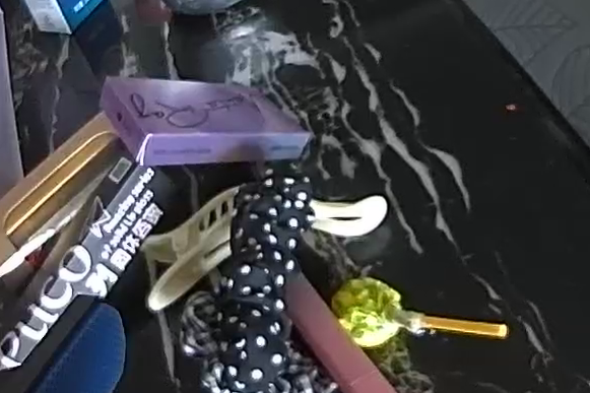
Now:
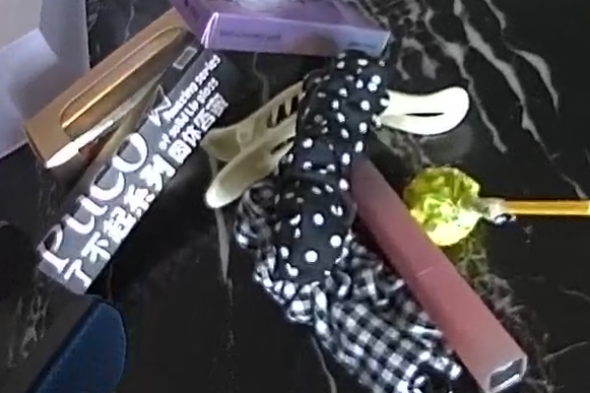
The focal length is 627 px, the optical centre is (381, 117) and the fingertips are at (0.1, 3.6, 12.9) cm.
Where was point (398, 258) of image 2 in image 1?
[330, 364]
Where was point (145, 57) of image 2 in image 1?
[80, 163]
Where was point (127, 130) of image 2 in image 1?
[70, 241]
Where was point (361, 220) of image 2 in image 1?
[296, 331]
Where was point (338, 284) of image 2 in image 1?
[280, 391]
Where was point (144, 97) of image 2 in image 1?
[83, 207]
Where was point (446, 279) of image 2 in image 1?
[374, 388]
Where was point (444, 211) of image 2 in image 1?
[369, 322]
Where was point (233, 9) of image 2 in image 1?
[164, 127]
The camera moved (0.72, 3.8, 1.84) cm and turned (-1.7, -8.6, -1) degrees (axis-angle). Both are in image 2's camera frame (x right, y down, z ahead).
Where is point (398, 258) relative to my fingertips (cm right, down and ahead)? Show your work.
In image 1: (330, 364)
Lens distortion: too large to triangulate
Estimated depth: about 19.4 cm
Right of the camera = (x - centre x) * depth / focal length = (398 - 381) * 19.4 / 627 = 0.5 cm
Down from the camera = (y - centre y) * depth / focal length = (258 - 117) * 19.4 / 627 = 4.4 cm
Offset = (right, down, depth) - fingertips = (0.5, 4.4, 19.4) - (0.1, 3.6, 12.9) = (0.4, 0.8, 6.5) cm
Between the fingers? no
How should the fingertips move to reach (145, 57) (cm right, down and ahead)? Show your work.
In image 1: (80, 163)
Lens distortion: too large to triangulate
Estimated depth: about 26.5 cm
Right of the camera: about -10.5 cm
Down from the camera: about -2.7 cm
Offset = (right, down, depth) - fingertips = (-10.5, -2.7, 26.5) - (0.1, 3.6, 12.9) = (-10.6, -6.3, 13.6) cm
Between the fingers? no
